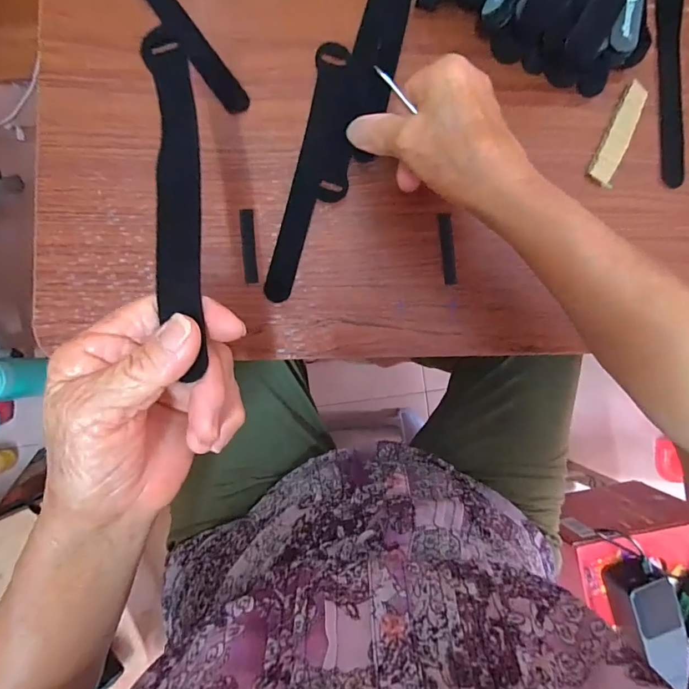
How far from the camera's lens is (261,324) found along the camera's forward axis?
0.31 m

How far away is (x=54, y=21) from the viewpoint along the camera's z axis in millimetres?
312

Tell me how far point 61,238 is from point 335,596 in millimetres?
302

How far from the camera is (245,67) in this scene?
0.32 metres

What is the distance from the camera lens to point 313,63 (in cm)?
31.6

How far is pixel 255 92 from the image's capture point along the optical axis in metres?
0.32

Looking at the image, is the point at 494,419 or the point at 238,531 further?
the point at 494,419

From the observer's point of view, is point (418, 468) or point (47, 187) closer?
point (47, 187)

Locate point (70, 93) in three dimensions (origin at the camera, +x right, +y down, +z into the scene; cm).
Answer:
(-19.7, -18.2, 30.7)

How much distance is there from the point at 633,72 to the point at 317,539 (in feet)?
1.50

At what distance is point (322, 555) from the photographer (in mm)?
288

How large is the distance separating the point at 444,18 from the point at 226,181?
21.8 cm

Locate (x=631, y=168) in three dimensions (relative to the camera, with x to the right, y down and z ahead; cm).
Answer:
(23.3, -14.3, 32.9)

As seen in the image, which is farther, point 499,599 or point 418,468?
point 418,468

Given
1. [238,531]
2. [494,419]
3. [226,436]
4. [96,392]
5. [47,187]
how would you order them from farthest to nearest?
1. [494,419]
2. [238,531]
3. [47,187]
4. [226,436]
5. [96,392]

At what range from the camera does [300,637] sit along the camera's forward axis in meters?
0.22

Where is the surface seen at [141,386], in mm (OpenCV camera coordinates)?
(-86, 18, 181)

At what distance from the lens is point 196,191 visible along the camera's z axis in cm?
21.3

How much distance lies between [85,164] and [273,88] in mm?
148

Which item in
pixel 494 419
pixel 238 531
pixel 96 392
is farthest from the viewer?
pixel 494 419

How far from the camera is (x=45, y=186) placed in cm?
30.0

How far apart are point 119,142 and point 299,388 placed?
25.9cm

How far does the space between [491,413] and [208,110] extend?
0.39 meters
